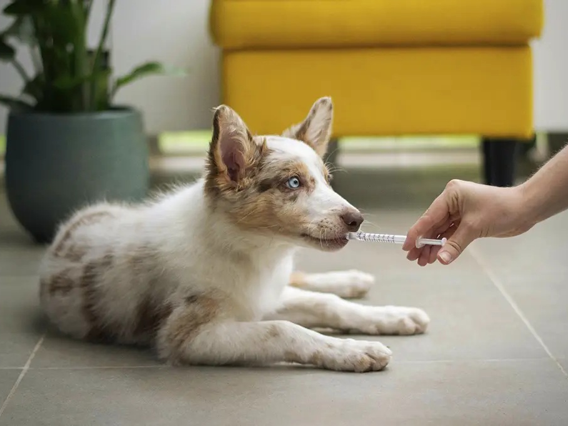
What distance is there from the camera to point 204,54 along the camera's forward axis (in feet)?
12.5

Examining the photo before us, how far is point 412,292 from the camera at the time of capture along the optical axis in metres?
2.58

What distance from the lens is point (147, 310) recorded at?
2.09m

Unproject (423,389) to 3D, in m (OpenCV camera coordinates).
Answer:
(0.31, 0.39, 1.86)

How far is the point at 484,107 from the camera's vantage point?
136 inches

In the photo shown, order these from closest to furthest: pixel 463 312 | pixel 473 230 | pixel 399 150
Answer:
pixel 473 230 → pixel 463 312 → pixel 399 150

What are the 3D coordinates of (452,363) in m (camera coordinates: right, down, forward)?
(0.40, 0.36, 2.02)

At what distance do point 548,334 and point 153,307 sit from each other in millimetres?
1026

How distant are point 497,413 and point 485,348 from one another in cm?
39

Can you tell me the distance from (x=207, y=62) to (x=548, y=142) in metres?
2.07

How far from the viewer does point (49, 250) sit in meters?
2.33

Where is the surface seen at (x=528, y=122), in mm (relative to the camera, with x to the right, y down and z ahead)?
(1014, -376, 3502)

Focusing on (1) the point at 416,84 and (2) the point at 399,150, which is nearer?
(1) the point at 416,84

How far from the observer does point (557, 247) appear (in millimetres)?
3076

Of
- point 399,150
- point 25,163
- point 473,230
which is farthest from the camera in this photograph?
point 399,150

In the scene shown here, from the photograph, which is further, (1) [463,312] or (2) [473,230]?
(1) [463,312]

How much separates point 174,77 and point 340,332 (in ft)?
6.42

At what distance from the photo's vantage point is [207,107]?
3.83m

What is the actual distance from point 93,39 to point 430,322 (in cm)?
225

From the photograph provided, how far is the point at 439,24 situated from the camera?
329 cm

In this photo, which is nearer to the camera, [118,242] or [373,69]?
[118,242]

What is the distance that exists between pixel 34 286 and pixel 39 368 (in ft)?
2.29

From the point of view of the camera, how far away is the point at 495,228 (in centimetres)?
167
